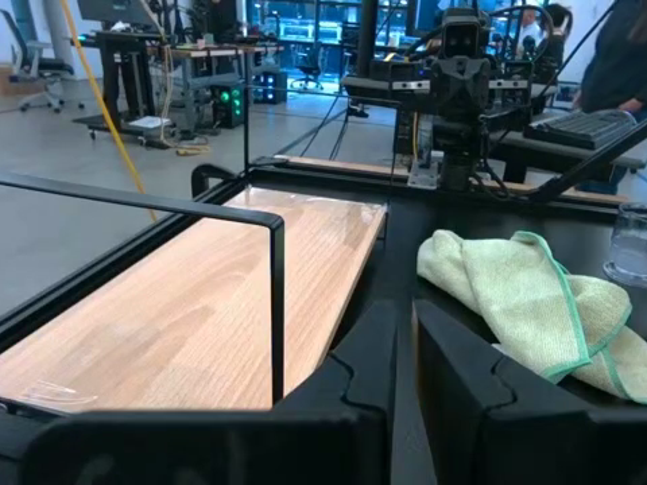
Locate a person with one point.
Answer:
(643, 54)

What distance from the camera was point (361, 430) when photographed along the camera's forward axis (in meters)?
0.035

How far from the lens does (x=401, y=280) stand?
489 mm

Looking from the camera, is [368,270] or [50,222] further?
[50,222]

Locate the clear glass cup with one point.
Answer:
(632,243)

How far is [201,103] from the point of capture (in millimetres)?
4818

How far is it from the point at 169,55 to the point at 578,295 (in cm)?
476.7

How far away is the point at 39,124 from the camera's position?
492.2cm

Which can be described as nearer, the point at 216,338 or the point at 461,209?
the point at 216,338

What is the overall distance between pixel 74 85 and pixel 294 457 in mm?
6500

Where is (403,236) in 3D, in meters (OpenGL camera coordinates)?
(0.112, 0.008, -0.598)

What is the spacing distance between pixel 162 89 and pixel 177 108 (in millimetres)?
228

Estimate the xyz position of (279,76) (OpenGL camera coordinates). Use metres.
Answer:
(-0.469, 1.835, -4.886)

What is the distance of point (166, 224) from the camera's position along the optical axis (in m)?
0.570

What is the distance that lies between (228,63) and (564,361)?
16.990ft

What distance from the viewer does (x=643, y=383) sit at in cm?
33.3

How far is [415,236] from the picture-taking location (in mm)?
600

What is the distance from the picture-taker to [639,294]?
1.555ft

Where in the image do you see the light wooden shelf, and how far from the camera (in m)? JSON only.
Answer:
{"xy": [200, 324], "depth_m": 0.331}

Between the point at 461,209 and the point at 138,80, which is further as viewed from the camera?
the point at 138,80
